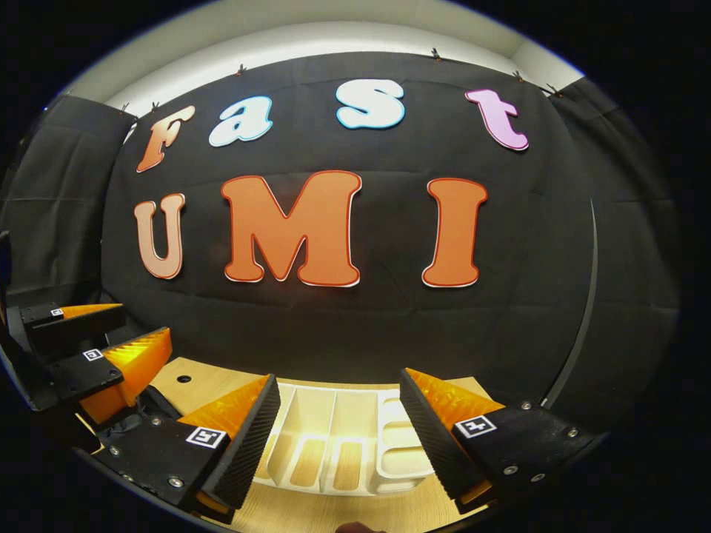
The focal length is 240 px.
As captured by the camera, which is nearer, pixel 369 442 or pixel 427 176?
pixel 369 442

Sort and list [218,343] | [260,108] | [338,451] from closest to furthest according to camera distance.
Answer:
[338,451] < [260,108] < [218,343]

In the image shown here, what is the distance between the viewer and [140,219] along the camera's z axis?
23.54 inches

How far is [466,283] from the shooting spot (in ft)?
1.912

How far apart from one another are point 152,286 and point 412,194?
0.925m

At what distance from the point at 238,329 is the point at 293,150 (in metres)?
0.613

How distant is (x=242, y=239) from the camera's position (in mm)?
579

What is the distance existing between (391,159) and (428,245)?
25.7 cm

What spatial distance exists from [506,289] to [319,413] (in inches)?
23.63

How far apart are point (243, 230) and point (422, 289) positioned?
1.627 ft

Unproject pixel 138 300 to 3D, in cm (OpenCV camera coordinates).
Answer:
(-87.3, 15.3, 66.3)

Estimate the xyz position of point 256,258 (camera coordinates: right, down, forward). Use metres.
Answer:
(-0.260, -0.025, 0.596)

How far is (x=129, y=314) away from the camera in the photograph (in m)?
0.678

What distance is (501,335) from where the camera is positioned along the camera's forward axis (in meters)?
0.611

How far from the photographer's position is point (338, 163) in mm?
543

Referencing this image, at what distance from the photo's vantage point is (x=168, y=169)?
0.558m

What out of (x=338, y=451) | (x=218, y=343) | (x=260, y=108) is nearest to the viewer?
(x=338, y=451)

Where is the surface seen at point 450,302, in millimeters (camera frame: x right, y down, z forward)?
(255, 105, 598)

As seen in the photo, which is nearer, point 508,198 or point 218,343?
point 508,198

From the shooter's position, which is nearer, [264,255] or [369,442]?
[369,442]

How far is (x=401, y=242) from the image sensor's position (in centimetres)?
57.3

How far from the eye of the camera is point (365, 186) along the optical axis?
1.800 feet

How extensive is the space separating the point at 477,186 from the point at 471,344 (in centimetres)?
50.1
